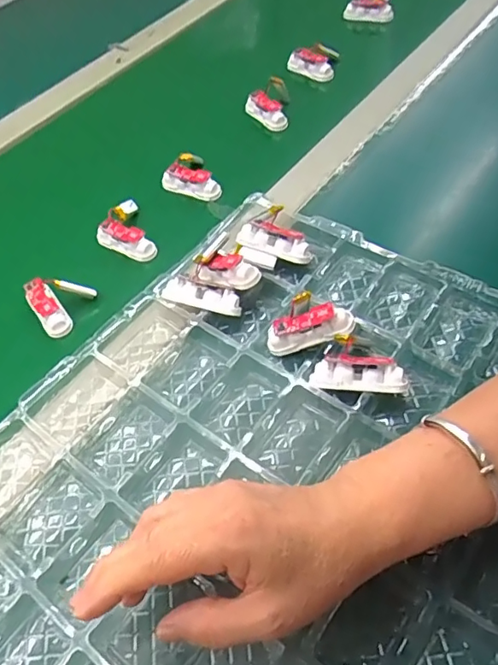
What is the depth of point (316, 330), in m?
0.366
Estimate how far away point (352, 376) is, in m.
0.342
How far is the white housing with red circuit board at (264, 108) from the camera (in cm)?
57.8
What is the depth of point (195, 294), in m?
0.396
